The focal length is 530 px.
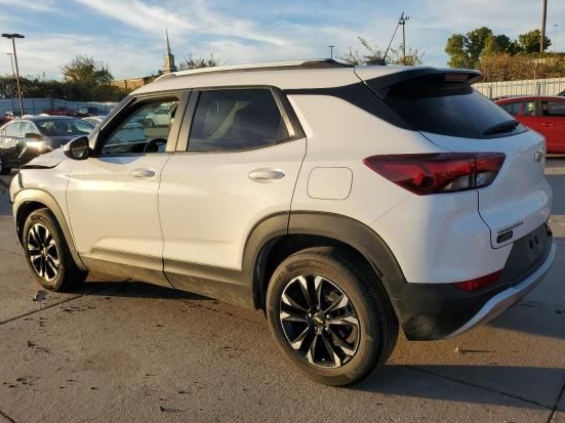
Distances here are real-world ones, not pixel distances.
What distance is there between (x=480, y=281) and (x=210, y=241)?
159 cm

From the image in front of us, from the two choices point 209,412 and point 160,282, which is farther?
point 160,282

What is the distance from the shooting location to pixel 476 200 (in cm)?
257

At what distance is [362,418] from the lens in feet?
8.91

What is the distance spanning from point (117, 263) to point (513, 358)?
9.22 feet

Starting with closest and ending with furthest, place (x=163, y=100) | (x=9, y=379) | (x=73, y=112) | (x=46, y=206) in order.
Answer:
(x=9, y=379) < (x=163, y=100) < (x=46, y=206) < (x=73, y=112)

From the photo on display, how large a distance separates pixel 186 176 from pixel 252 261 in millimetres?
722

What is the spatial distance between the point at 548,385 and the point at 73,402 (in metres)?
2.63

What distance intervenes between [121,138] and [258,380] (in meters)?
2.20

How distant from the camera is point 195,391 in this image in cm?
302

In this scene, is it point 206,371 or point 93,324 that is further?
point 93,324

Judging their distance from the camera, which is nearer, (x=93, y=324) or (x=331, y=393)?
(x=331, y=393)

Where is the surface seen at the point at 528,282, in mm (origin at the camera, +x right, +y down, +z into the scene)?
(1344, 386, 2890)

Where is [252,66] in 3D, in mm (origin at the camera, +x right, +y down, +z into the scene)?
(-190, -930, 3425)

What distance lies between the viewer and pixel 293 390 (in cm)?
300

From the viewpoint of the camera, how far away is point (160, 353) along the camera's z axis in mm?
3497

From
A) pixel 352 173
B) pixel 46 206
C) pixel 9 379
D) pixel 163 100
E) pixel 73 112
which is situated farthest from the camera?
pixel 73 112

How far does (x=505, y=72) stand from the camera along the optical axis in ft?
121

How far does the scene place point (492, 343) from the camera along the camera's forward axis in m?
3.44

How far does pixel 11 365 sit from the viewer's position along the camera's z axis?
134 inches

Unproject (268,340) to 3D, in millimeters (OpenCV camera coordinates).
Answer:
(-98, 880, 3622)

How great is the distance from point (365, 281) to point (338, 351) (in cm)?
48

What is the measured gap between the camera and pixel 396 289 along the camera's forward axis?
104 inches
